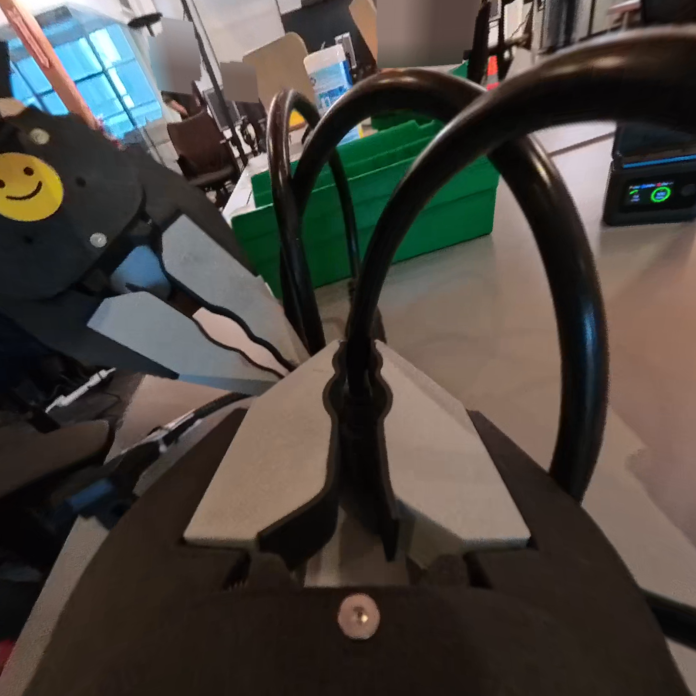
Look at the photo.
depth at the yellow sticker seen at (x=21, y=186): 5.7 in
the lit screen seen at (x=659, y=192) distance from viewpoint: 12.5 in
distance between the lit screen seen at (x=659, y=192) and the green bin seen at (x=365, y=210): 10.5 in
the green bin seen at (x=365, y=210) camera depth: 14.7 in
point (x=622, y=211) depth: 13.3 in
